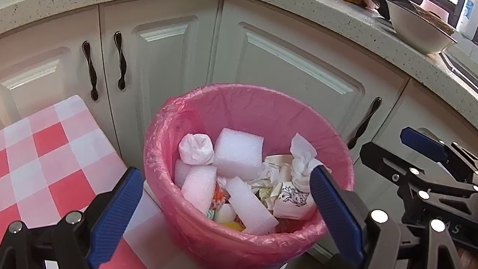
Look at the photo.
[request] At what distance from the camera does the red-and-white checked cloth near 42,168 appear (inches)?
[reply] About 9.5in.
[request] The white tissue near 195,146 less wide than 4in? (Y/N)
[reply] Y.
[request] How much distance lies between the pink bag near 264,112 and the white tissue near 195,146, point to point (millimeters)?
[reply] About 124mm.
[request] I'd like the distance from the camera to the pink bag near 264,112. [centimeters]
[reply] About 36.3cm.
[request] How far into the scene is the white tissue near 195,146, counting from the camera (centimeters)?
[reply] About 30.7cm.
